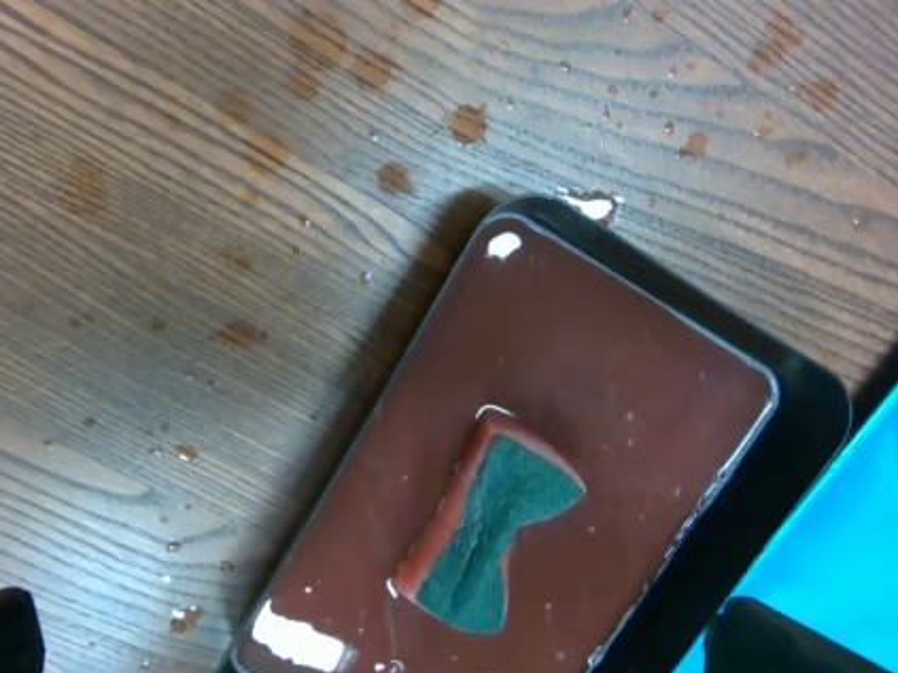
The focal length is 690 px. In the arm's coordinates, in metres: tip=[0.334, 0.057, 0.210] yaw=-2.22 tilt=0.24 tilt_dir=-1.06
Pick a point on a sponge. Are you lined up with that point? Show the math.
Sponge: pixel (516, 485)
Going straight down, the gripper lands at: (327, 345)
Gap right in the image ~ 0.085 m
Gap up in the image ~ -0.065 m
Image right, in the arm's axes = (cos(yaw), sin(yaw)) = (cos(-2.22), sin(-2.22)) = (-0.605, -0.797)
Image up, in the arm's axes = (-sin(yaw), cos(yaw)) = (0.797, -0.605)
Move = gap right * image right + gap up * image up = 0.085 * (-0.605, -0.797) + (-0.065) * (0.797, -0.605) = (-0.103, -0.028) m
Goal = tip + move = (0.334, 0.057) + (-0.103, -0.028) = (0.231, 0.029) m
Distance to move = sqrt((-0.103)**2 + (-0.028)**2) = 0.107 m
Lined up (within 0.02 m)? 0.107 >= 0.02, so no
